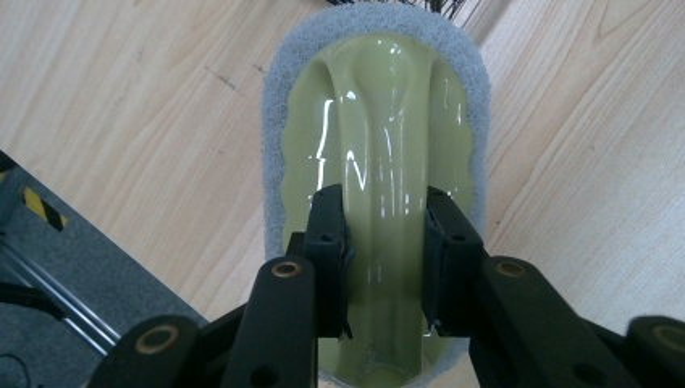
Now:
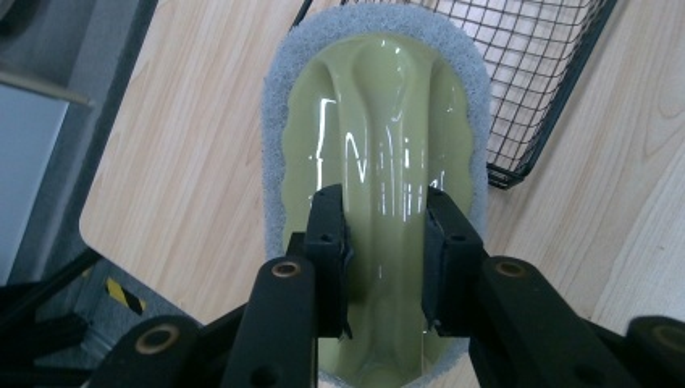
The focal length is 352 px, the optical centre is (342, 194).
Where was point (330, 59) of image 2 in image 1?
moved
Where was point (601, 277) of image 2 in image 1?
[520, 176]
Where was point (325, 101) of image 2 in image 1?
moved
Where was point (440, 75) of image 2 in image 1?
moved
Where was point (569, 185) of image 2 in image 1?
[506, 62]
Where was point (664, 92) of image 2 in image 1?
out of view
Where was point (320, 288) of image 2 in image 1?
on the gripper
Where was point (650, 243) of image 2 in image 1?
[581, 140]
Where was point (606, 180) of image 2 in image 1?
[549, 60]
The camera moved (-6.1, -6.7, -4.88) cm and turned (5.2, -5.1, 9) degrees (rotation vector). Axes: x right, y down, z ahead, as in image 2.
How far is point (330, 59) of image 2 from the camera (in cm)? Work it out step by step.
Match in image 1: it moved, so can't triangulate
Depth ≈ 9.1 cm
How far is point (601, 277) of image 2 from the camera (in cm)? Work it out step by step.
Match in image 1: (520, 176)
Lens distortion: small
Without the rotation = (520, 176) rotated by (-5.2, 5.1, -9) degrees = (558, 176)
Disparity in y = 176 - 277 = -101 px
Pixels from centre = 176 - 194 = -18 px
Depth = (focal length · move down - pixels from centre · move ahead) / disparity = (352 · (-6.7) - (-18) · (-4.88)) / (-101) = (-2358.4 - 87.84) / (-101) = -2446.24 / (-101) = 24.2 cm
